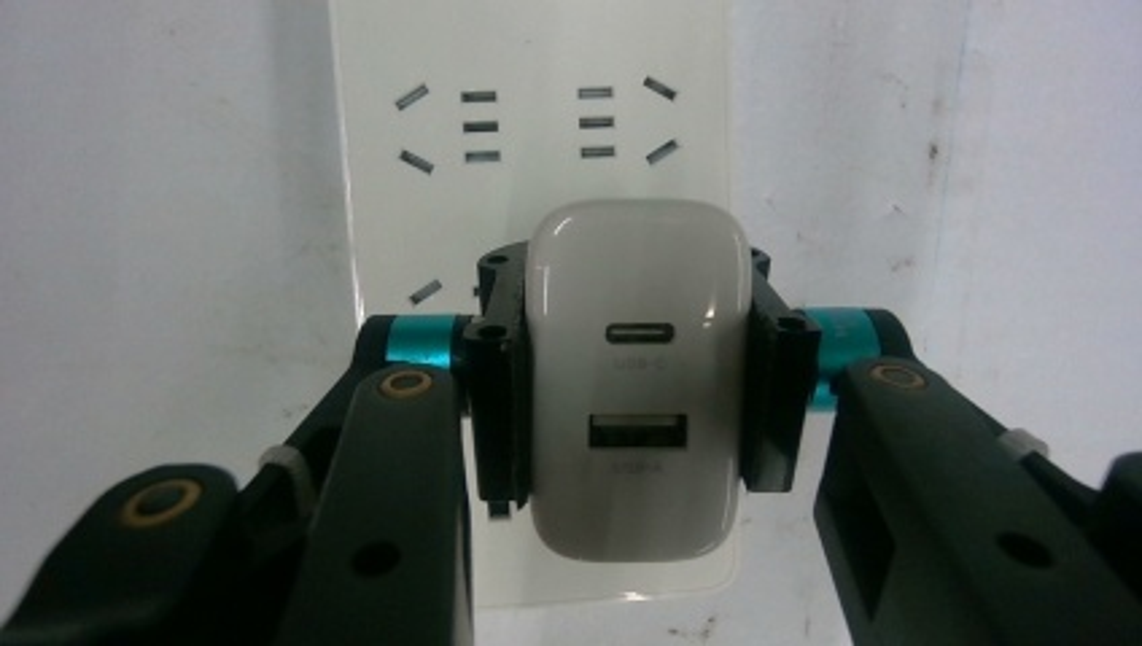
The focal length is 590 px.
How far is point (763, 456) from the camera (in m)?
0.091
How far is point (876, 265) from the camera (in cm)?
16.6
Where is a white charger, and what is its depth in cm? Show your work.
Position in the image: (639, 391)
Endpoints: (638, 200), (638, 561)
Size in the image = 561 − 200 = 361 px
Real size ≈ 6.0 cm
Distance from the camera = focal length × real size ÷ size in the image = 590 × 6.0 ÷ 361 = 9.8 cm
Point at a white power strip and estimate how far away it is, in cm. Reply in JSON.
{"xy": [540, 122], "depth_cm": 12.8}
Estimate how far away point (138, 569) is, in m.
0.050
